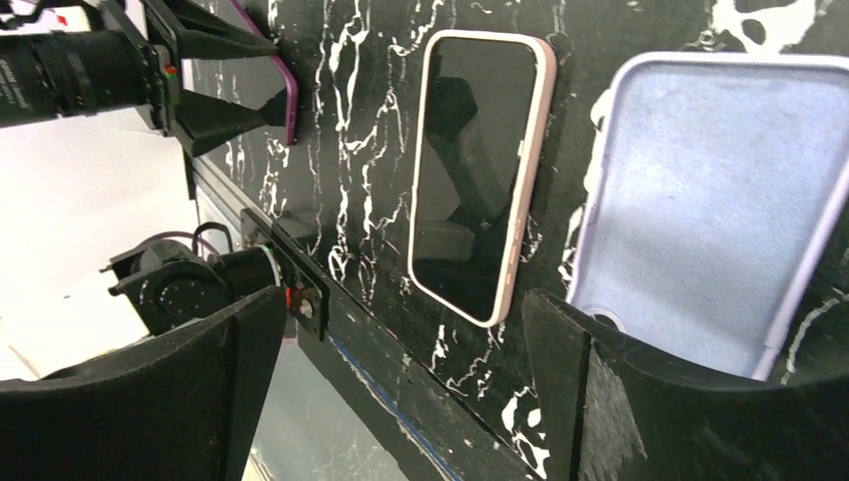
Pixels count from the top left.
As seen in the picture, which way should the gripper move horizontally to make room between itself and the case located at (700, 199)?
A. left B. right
A
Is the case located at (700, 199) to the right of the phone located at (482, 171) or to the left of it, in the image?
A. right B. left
A
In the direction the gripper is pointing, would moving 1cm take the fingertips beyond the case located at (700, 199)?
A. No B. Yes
A
